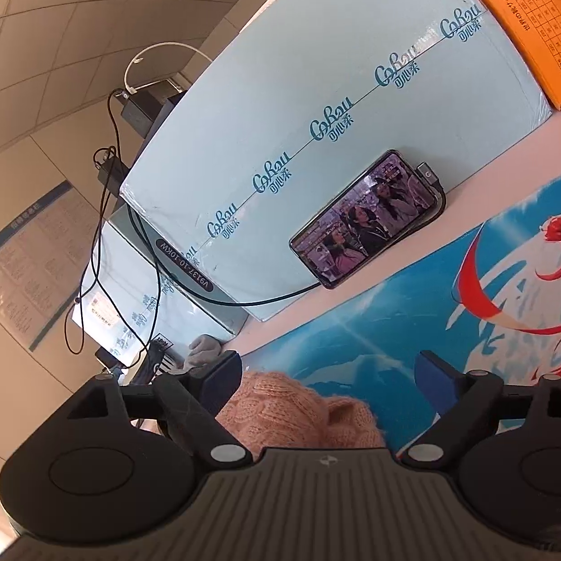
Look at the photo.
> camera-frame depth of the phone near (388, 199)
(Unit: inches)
About 13 in.
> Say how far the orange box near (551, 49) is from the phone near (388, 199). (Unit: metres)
About 0.26 m.
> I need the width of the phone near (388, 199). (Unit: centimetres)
About 7 cm.
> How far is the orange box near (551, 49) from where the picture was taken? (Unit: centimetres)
About 23 cm.
